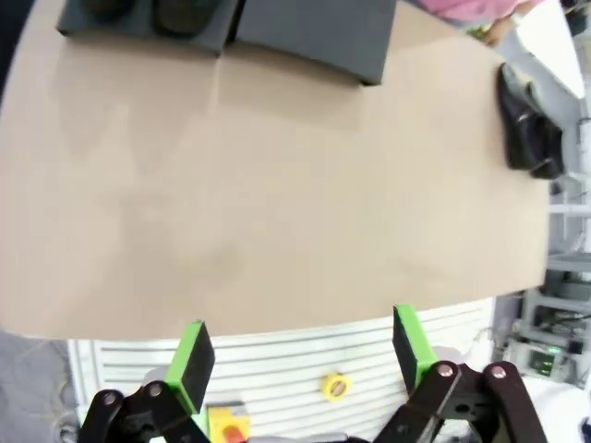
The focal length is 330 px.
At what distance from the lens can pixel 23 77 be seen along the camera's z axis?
29.7 centimetres

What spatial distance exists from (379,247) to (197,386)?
0.437 m

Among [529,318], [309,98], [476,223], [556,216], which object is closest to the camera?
[309,98]

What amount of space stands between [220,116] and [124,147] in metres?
0.128

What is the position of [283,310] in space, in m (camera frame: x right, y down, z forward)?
(-0.019, 0.115, 0.453)

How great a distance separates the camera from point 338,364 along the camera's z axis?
2.158 ft

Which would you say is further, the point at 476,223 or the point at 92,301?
the point at 476,223

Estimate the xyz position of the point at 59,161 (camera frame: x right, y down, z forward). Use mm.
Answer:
(-286, -80, 329)

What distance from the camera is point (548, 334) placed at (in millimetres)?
1951

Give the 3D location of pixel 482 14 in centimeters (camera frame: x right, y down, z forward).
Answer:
(43.0, -49.4, 58.3)

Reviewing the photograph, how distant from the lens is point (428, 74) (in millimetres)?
553

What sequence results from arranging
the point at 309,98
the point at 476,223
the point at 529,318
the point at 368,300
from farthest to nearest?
the point at 529,318 → the point at 476,223 → the point at 368,300 → the point at 309,98

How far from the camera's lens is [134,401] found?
0.093m

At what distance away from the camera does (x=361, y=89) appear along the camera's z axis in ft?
1.618

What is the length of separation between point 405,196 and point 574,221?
11.437 feet

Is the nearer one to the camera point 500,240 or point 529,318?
point 500,240

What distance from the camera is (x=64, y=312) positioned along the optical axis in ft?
1.095

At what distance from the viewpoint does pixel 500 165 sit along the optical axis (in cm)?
64.9

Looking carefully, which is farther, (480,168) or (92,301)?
(480,168)

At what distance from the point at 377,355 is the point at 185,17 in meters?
0.712

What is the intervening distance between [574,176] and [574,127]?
0.609m

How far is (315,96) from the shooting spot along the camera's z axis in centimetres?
46.2

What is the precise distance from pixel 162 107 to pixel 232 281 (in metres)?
0.239
